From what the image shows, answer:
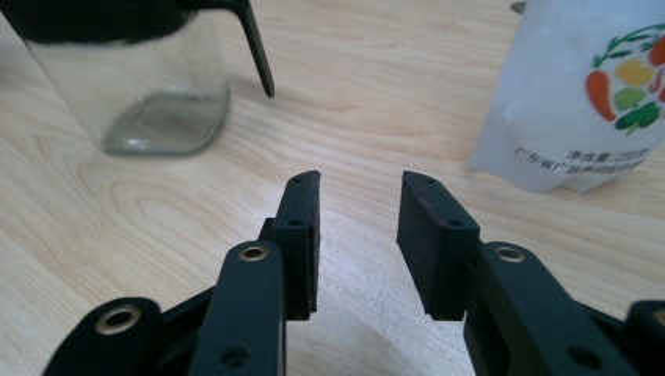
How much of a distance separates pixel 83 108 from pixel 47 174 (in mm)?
45

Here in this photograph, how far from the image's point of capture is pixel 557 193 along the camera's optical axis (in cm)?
17.1

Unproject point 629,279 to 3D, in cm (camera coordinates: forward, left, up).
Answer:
(13.9, -12.2, -3.8)

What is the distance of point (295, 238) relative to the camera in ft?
0.24

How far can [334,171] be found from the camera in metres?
0.18

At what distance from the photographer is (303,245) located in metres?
0.07

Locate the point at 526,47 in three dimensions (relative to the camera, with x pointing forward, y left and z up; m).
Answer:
(0.136, -0.078, 0.056)

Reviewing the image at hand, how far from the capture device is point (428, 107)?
0.735 feet

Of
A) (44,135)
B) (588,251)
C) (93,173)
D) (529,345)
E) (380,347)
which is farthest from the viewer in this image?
(44,135)

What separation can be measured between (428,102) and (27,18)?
20.8 cm

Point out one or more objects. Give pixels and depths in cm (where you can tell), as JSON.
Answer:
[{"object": "jar", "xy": [148, 86]}, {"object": "pouch", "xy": [588, 101], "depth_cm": 13.0}]

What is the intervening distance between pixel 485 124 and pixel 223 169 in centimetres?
13.6

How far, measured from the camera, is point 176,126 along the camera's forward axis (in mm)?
193

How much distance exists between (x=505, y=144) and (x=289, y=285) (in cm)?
13.3

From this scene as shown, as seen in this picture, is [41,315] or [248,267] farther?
[41,315]

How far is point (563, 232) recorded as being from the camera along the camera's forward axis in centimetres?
15.5

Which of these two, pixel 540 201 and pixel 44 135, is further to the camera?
pixel 44 135

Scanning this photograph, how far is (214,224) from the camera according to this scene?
16.0 cm
